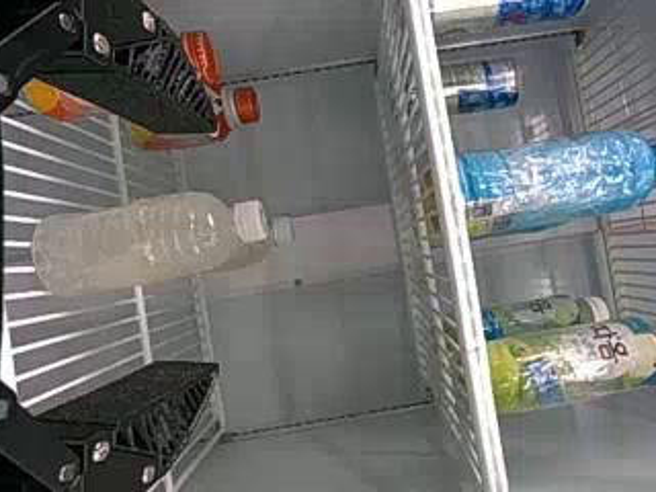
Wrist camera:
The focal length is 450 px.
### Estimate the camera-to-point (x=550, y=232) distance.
about 23.0 in

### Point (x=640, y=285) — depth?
about 20.5 in

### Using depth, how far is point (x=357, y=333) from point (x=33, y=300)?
about 14.9 in

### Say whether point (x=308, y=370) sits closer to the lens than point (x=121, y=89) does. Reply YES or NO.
NO

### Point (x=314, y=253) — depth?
about 24.1 in

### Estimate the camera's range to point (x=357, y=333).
about 24.1 in

